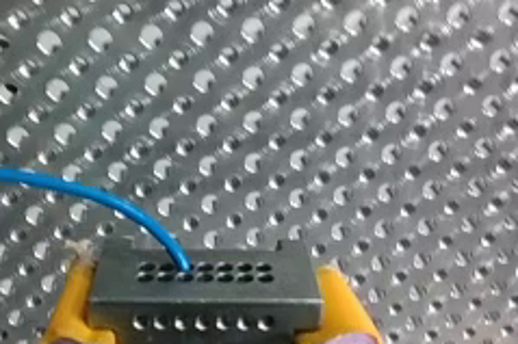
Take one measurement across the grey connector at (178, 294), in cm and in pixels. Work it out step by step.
True span ≈ 4.6 cm
Endpoints: (85, 294), (321, 294)
Span in pixels = 321 - 85 = 236 px
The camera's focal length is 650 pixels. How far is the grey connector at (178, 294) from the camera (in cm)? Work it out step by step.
Distance from the camera = focal length × true span / span in pixels = 650 × 4.6 / 236 = 12.7 cm
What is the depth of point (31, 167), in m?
0.284
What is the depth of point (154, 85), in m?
0.267
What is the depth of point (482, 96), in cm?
27.3
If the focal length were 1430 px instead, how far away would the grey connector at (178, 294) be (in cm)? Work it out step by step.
Distance from the camera = focal length × true span / span in pixels = 1430 × 4.6 / 236 = 27.9 cm
